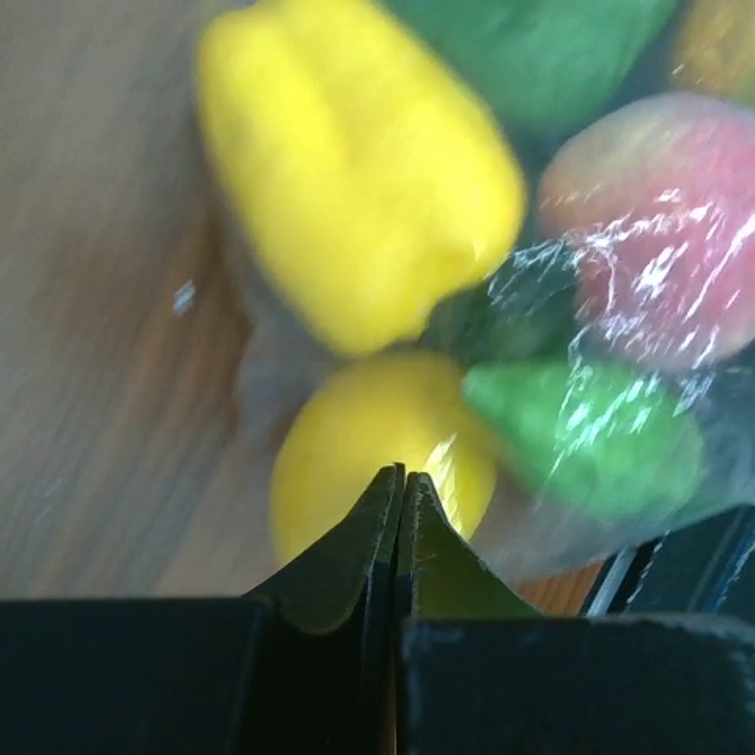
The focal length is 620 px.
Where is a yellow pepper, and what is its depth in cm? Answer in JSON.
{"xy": [371, 181], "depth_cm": 14.2}
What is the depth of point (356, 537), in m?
0.10
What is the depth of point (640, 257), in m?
0.15
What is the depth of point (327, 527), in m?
0.17
